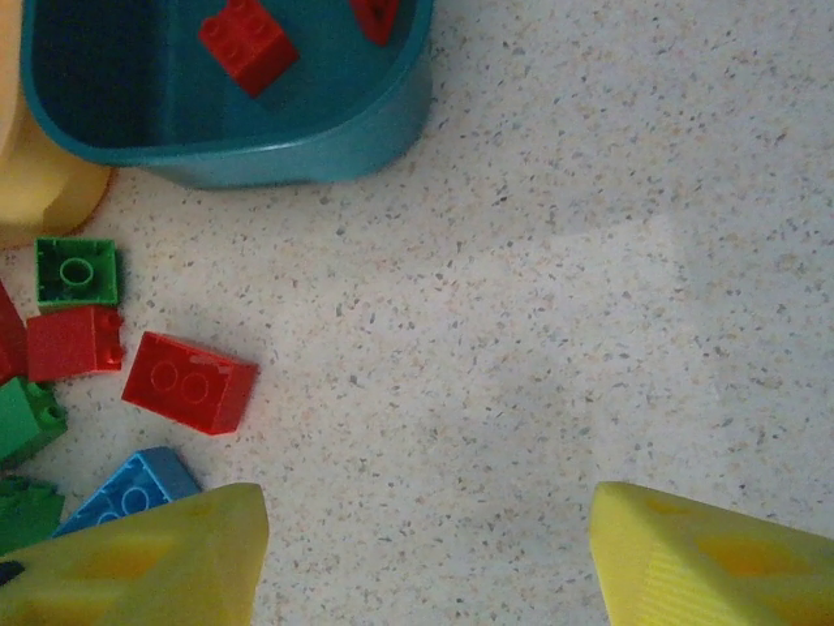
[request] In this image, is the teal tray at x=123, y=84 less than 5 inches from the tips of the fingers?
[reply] no
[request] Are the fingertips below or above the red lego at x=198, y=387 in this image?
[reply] below
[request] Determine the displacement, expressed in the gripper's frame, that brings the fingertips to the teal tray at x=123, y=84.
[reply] left 5.6 inches, up 2.6 inches and forward 7.6 inches
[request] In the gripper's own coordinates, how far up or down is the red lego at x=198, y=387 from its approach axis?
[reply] down 2.0 inches
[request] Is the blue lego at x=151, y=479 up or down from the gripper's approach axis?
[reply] down
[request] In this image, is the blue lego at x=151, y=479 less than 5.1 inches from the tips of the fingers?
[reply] no
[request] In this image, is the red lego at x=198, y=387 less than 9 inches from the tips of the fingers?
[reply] yes
